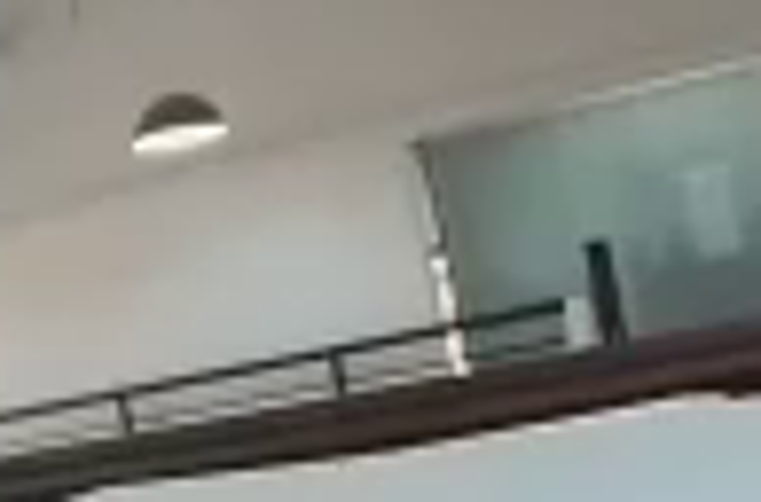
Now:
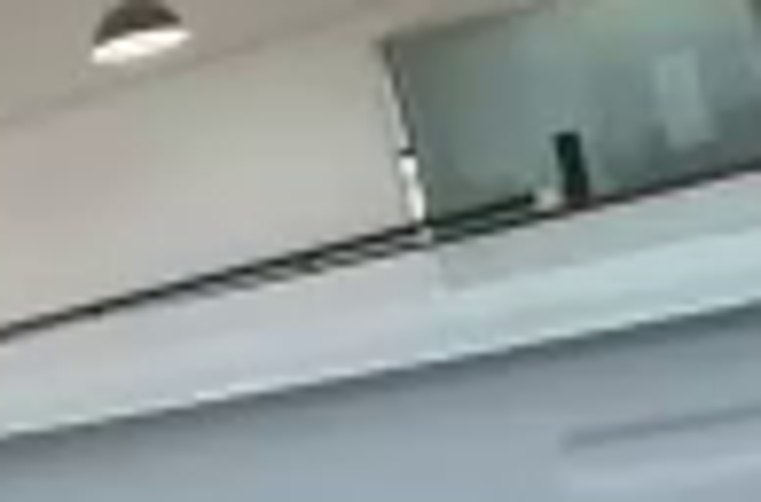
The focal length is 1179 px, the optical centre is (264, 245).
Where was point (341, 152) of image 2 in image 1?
[373, 250]
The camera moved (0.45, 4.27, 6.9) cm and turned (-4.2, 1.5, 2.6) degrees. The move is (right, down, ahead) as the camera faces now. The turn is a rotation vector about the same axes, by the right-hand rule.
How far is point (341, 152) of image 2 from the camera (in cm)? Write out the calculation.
In image 1: (373, 250)
Lens distortion: small
Without the rotation = (373, 250) rotated by (4.2, -1.5, -2.6) degrees = (340, 159)
Shift in y = 159 − 152 = 7 px, too small to triangulate
Depth ≈ 524.9 cm
